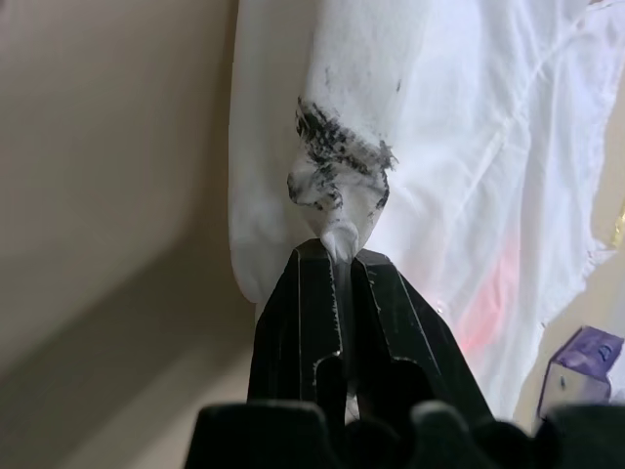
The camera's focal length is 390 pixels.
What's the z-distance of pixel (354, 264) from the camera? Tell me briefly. I'd estimate 7.6cm.
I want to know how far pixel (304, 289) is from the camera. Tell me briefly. Maybe 6.9cm.
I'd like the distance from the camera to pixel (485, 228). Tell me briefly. That's 19.0cm.
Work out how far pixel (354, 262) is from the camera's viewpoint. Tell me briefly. 7.7cm.
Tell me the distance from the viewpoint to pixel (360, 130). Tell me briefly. It's 7.3cm away.
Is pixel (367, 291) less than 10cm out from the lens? yes
